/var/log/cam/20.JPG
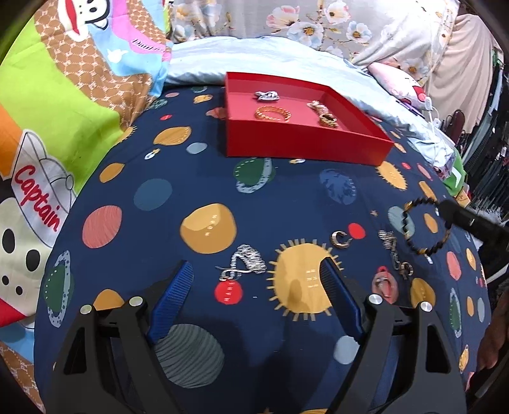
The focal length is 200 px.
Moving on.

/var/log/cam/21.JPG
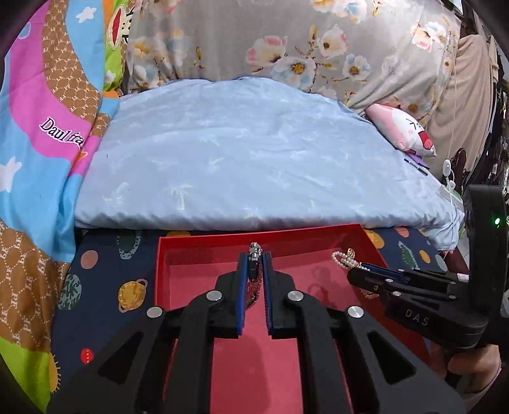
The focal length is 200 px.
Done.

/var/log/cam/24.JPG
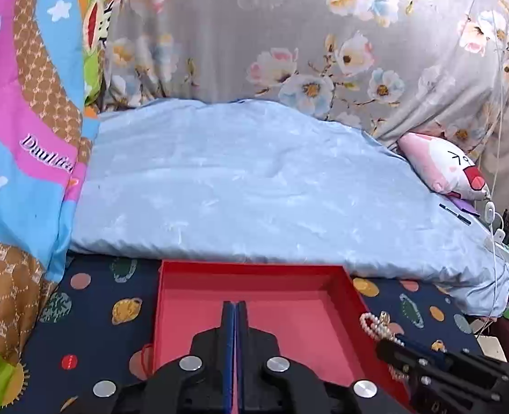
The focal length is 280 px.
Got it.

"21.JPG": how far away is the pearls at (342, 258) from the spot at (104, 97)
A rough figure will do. Approximately 668 mm
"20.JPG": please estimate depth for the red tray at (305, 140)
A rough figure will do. Approximately 213 mm
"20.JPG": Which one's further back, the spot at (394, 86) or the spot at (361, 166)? The spot at (394, 86)
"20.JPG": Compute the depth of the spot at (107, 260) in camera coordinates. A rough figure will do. Approximately 124 mm
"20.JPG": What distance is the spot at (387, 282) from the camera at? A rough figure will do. Approximately 148 mm
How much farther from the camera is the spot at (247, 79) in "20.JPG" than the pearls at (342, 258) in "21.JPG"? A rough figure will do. 154 mm
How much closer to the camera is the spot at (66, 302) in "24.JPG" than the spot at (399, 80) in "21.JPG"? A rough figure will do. 407 mm
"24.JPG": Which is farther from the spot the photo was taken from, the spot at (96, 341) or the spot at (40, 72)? The spot at (40, 72)
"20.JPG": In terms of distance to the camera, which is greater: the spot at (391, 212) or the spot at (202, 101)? The spot at (202, 101)
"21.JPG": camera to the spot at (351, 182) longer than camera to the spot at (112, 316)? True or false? True
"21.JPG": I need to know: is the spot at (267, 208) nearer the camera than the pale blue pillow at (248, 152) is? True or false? True
